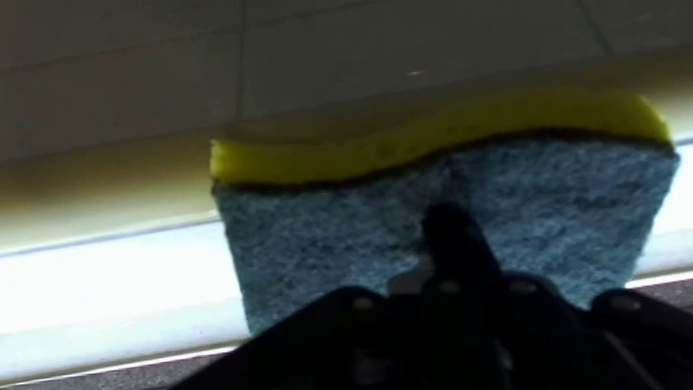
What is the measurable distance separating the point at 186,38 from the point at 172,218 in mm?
70

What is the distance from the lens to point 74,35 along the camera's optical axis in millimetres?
226

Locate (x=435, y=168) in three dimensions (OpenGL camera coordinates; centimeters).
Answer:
(2.2, 0.7, -15.4)

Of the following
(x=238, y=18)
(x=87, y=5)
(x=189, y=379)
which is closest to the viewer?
(x=189, y=379)

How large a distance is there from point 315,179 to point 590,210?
7.3 cm

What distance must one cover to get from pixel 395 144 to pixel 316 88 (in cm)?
3.9

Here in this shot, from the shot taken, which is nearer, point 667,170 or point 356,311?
point 356,311

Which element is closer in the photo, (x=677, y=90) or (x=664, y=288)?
(x=677, y=90)

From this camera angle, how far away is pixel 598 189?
160 mm

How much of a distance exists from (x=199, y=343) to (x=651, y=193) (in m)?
0.233

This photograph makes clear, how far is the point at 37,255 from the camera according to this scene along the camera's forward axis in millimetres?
188

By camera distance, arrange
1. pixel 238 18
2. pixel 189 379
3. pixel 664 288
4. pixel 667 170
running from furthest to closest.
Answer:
pixel 664 288, pixel 238 18, pixel 667 170, pixel 189 379

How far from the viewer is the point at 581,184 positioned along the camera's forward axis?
0.159 metres

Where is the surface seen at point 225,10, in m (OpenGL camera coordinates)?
(-0.044, 0.066, -0.222)

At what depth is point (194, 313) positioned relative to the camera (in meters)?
0.292

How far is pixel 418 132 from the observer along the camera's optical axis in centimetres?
15.9

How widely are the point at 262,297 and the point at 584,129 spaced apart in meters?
0.096

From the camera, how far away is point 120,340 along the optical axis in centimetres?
30.6

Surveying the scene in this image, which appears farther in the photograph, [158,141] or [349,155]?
[158,141]

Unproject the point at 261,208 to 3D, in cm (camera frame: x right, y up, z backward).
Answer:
(-2.1, -0.3, -15.6)

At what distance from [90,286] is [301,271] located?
0.079 meters

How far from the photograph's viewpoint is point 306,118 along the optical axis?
0.584ft

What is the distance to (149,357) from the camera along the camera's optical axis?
0.326 m
